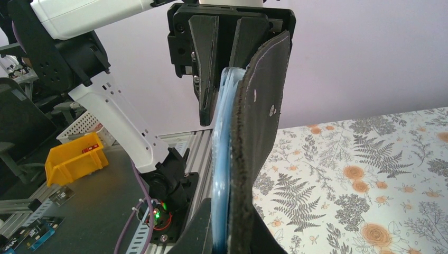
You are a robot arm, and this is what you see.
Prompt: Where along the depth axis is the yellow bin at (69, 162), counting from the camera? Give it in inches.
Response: 26.7 in

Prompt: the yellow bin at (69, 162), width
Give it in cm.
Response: 19.0 cm

